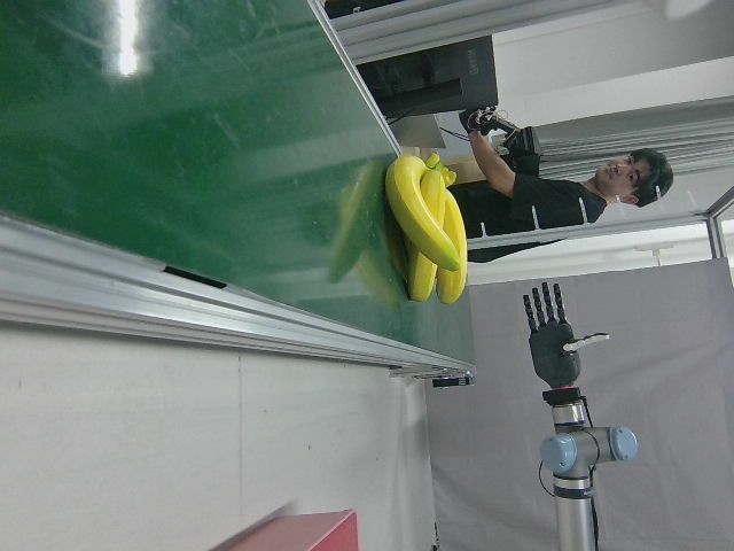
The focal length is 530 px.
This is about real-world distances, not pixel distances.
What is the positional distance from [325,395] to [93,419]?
0.515 m

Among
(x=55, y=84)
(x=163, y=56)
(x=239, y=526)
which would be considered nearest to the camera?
(x=55, y=84)

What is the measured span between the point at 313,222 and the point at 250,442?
0.395 meters

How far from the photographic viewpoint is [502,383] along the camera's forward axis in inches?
66.36

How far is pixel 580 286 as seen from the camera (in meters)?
1.675

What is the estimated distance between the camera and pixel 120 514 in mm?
440

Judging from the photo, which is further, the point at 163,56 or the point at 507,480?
the point at 507,480

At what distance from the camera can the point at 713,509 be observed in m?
1.452

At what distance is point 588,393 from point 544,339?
15.12 inches

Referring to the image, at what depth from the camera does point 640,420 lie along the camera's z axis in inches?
60.87

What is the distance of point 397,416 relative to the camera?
136.7 cm

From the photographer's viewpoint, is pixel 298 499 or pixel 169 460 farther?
pixel 298 499

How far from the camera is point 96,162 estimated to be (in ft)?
0.581

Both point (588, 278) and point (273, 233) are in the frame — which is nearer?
point (273, 233)

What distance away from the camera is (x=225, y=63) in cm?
26.4

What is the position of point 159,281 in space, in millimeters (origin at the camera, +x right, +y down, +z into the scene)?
(-80, 2, 204)

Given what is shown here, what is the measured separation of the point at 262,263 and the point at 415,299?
46.1 centimetres

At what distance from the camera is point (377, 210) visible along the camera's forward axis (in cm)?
56.8

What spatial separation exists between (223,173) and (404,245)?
461mm

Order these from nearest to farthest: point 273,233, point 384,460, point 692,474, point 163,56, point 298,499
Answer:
1. point 163,56
2. point 273,233
3. point 298,499
4. point 384,460
5. point 692,474

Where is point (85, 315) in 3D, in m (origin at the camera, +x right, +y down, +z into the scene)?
(-0.100, 0.014, 0.186)

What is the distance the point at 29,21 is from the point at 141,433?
0.396 m

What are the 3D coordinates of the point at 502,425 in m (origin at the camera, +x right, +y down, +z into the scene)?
(0.423, 0.472, 1.665)
